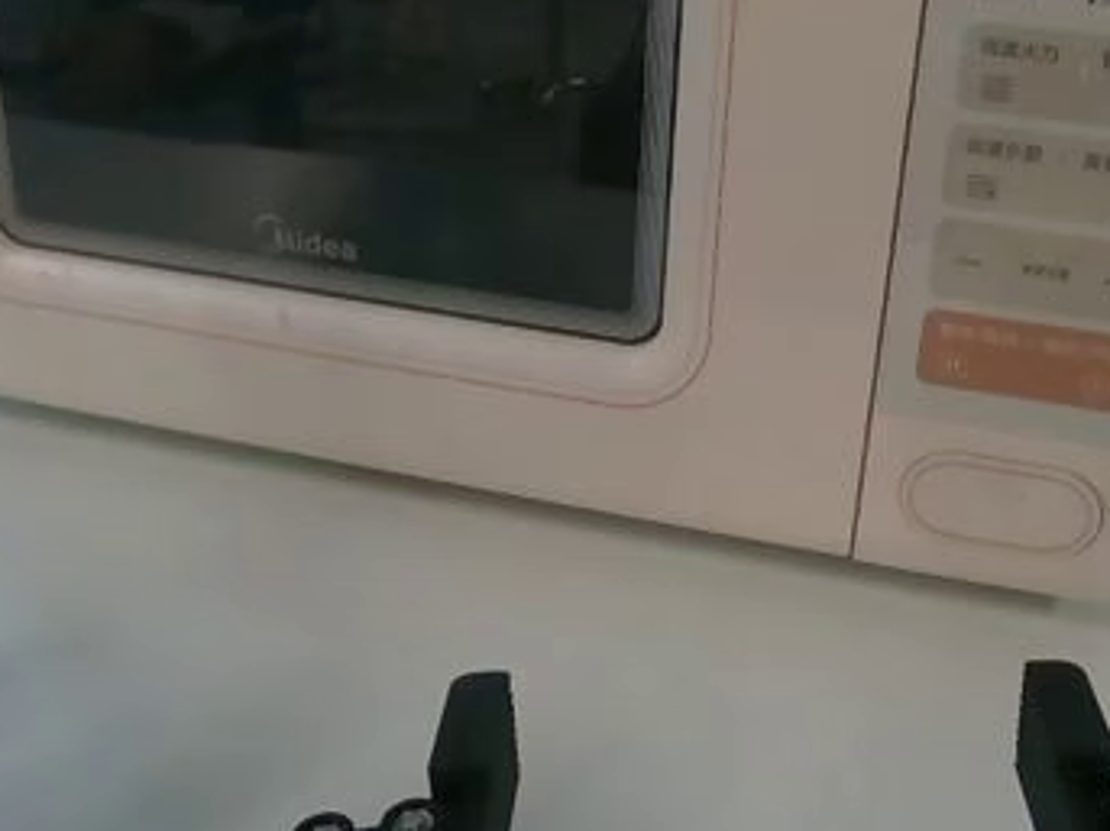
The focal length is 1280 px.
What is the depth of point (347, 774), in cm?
31.0
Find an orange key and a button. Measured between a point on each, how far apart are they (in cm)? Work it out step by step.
Orange key: pixel (1030, 360), depth ≈ 34.6 cm
Button: pixel (1001, 506), depth ≈ 36.4 cm
Offset in the image plane ≈ 4.3 cm
Depth offset = 36.4 - 34.6 = 1.8 cm
Total distance = √(offset in the image plane² + depth offset²) = √(4.3² + 1.8²) = 4.7 cm
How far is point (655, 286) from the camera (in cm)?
36.7
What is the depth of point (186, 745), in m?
0.315
